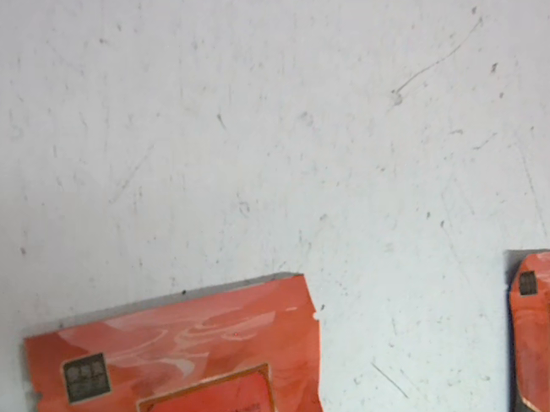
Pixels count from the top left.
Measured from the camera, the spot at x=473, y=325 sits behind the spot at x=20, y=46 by 92 mm.
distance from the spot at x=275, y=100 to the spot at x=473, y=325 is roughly 110 mm
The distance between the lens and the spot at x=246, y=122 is 151 mm.
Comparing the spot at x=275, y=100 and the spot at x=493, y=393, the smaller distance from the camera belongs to the spot at x=275, y=100.
